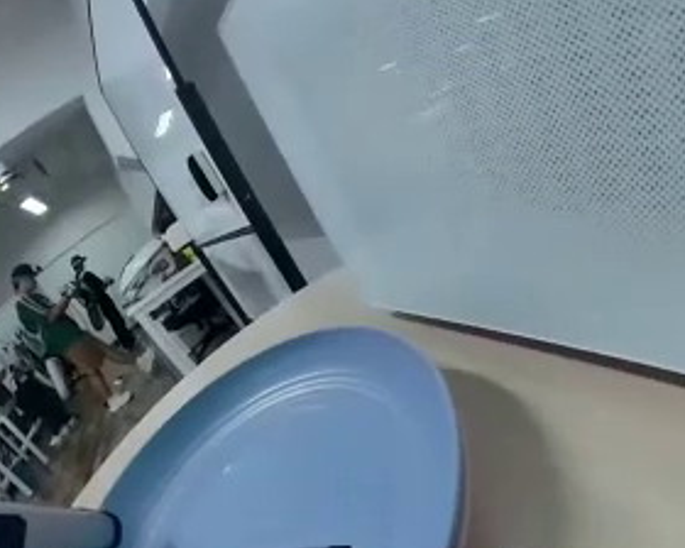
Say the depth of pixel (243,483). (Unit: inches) 6.4 inches
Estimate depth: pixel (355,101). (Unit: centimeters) 18.8 centimeters
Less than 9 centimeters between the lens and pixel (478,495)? No
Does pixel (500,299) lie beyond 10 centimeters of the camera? Yes
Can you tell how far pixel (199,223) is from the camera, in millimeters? 1376 millimeters
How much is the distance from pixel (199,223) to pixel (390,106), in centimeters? 132.2 centimeters
